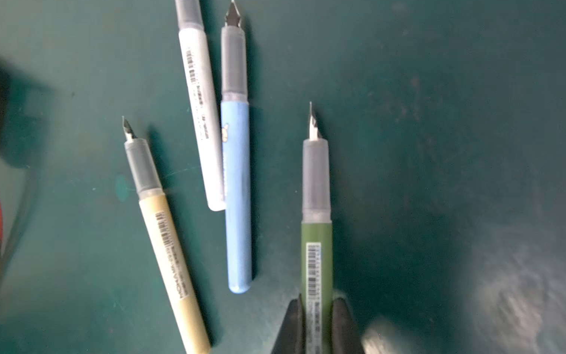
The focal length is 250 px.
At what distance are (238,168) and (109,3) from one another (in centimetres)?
13.4

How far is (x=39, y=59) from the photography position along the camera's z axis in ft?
0.66

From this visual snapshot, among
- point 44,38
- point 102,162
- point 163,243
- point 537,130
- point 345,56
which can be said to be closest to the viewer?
point 537,130

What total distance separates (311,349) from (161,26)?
0.531 ft

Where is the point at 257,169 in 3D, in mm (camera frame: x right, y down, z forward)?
(-11, -4, 121)

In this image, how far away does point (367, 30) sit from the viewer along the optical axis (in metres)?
0.09

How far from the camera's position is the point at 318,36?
0.10 metres

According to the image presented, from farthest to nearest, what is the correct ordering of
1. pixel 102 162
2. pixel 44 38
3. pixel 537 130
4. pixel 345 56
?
pixel 44 38, pixel 102 162, pixel 345 56, pixel 537 130

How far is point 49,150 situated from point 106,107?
2.56 inches

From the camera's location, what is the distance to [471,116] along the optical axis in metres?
0.08

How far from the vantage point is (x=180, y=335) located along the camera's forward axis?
0.15 metres

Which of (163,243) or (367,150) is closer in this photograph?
(367,150)

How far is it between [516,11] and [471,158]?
4.7 centimetres

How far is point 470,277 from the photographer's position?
0.265ft

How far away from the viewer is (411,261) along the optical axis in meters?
0.09

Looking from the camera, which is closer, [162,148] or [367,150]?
[367,150]

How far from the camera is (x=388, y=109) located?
0.09m

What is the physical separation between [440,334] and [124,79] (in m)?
0.20

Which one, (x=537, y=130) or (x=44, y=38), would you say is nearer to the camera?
(x=537, y=130)

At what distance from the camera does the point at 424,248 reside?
0.09 metres

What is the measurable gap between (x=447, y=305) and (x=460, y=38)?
89 mm

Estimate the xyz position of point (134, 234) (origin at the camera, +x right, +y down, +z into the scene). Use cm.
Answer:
(-8.4, 3.1, 16.2)

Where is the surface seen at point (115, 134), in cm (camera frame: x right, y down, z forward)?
(-9.8, -2.4, 16.7)
